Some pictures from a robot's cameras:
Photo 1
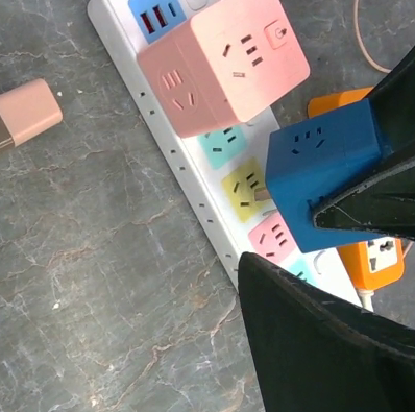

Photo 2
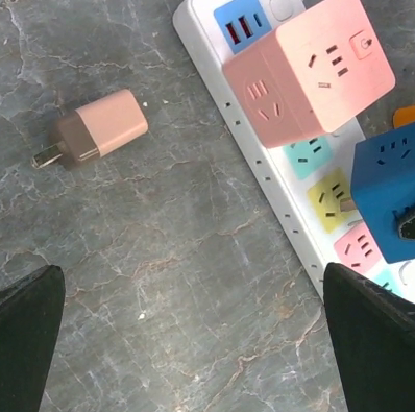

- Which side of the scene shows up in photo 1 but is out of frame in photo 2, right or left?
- Right
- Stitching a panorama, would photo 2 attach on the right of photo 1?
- No
